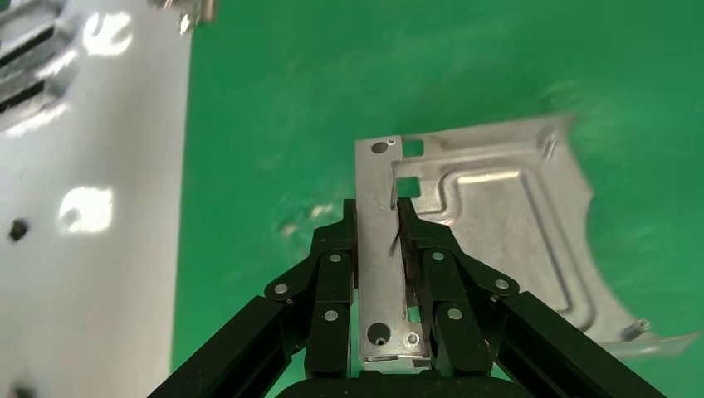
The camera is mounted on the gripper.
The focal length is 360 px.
From the surface at (453, 21) to the surface at (357, 98) it is 3 inches.
The range from the camera to the surface at (69, 316) is 11 inches.
Measured point to point, the surface at (616, 26) and the surface at (405, 93) are 5 inches apart.
In this photo, of the surface at (37, 349) and the surface at (616, 26), the one closer to the camera is the surface at (616, 26).
